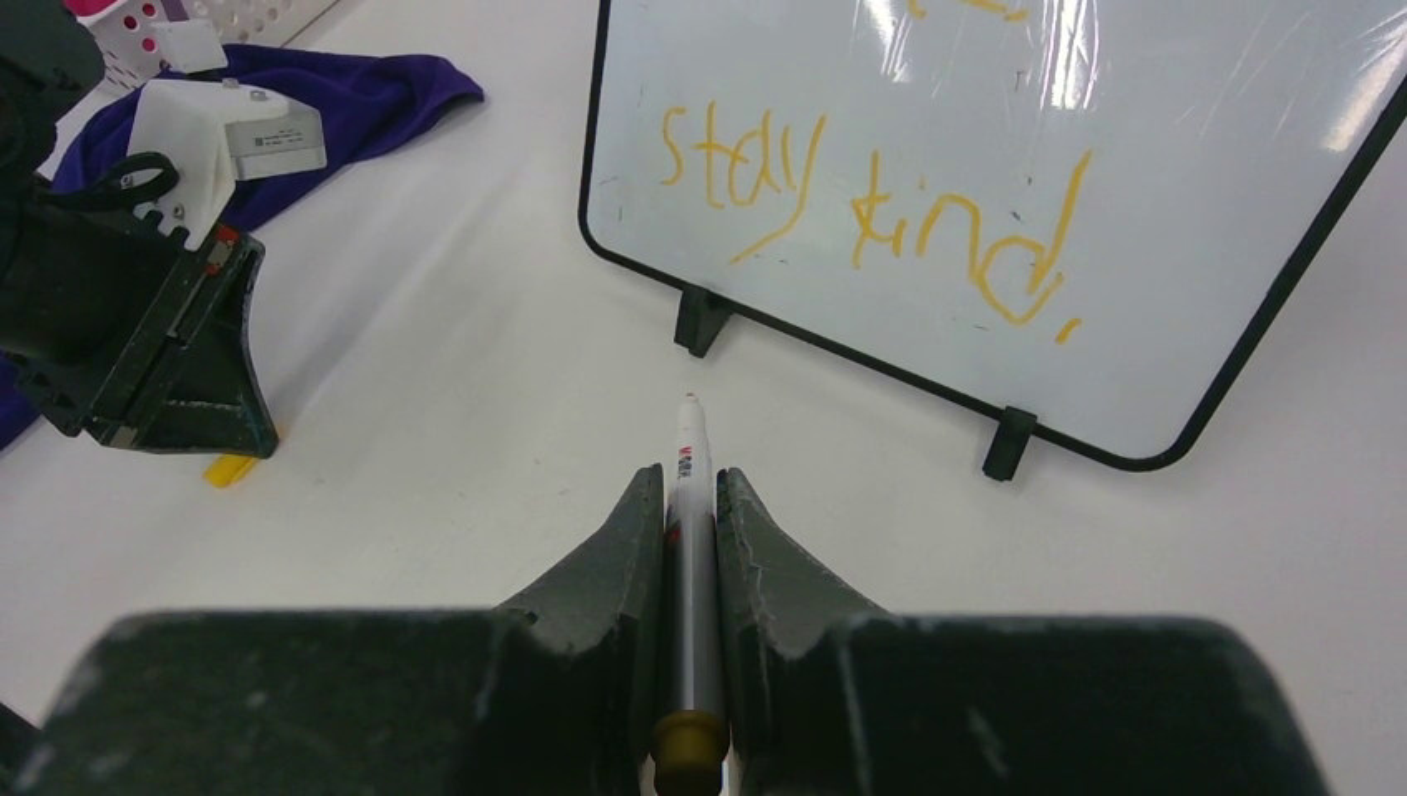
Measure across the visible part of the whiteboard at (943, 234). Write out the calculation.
Actual size ≈ 30.6 cm
Opposite edges: (586, 234), (1326, 234)
Size in pixels = 1326 - 586 = 740 px
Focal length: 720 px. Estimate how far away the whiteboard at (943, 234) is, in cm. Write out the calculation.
Depth = focal length × actual size / size in pixels = 720 × 30.6 / 740 = 29.8 cm
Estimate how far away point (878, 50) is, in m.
0.279
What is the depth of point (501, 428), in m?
0.359
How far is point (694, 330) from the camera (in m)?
0.351
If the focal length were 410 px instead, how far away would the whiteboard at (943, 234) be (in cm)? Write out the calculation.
Depth = focal length × actual size / size in pixels = 410 × 30.6 / 740 = 17.0 cm
